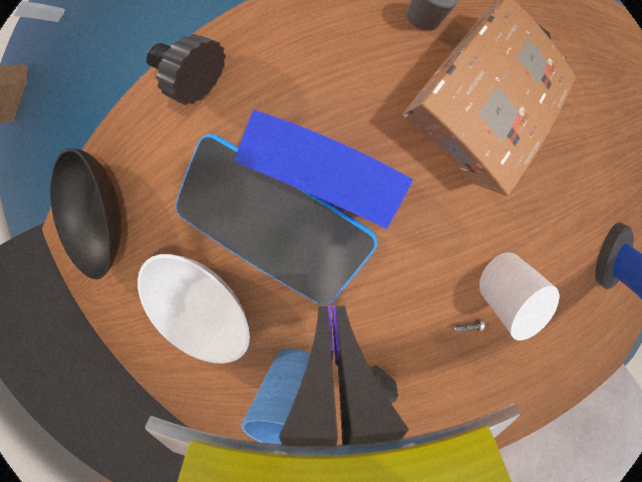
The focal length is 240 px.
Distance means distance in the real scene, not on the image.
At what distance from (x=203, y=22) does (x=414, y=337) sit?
1.136 m

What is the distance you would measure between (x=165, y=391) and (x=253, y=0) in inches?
22.06

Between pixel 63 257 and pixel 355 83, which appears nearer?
pixel 355 83

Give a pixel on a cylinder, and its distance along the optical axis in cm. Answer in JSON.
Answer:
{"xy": [519, 295], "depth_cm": 12.3}

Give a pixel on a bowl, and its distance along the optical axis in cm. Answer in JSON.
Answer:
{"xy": [193, 308], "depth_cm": 21.2}

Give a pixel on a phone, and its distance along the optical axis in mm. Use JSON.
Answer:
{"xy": [272, 223], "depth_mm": 166}

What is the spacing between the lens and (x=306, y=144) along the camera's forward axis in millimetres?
113

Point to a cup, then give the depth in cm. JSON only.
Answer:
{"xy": [276, 396], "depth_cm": 16.1}

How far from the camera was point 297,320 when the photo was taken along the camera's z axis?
0.678 feet

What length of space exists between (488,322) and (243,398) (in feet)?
1.063

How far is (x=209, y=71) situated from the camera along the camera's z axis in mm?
120

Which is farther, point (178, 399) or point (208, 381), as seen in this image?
point (178, 399)

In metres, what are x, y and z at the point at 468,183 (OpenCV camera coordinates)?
(0.108, -0.042, 0.148)

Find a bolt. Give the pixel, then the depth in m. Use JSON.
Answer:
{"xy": [469, 325], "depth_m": 0.186}

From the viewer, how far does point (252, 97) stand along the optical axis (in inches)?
5.56

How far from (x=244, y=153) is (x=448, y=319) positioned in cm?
21.4

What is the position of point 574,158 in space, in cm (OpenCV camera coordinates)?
(23.5, -7.7, 12.1)

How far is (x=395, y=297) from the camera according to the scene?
188mm

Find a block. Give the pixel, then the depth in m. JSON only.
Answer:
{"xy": [322, 168], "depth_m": 0.117}

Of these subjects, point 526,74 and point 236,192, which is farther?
point 236,192

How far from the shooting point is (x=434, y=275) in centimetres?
17.8

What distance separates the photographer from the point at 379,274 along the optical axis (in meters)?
0.182

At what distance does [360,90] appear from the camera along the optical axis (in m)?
0.134
